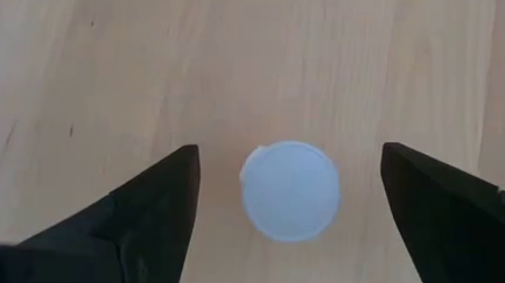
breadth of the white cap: 2.6 centimeters
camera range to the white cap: 10.1 centimeters
